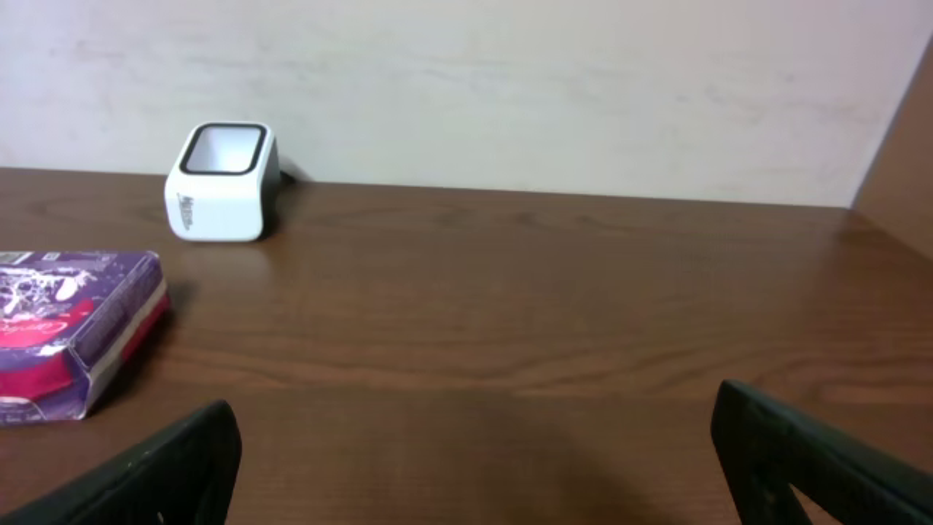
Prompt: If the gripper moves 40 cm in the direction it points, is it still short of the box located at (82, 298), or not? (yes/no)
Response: no

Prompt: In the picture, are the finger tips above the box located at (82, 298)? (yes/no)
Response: no

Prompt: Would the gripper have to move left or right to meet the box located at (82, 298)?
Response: left

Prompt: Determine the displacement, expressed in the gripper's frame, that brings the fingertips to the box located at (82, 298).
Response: left: 23.6 cm, down: 7.0 cm, forward: 18.0 cm

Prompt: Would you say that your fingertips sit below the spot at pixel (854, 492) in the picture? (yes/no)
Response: no

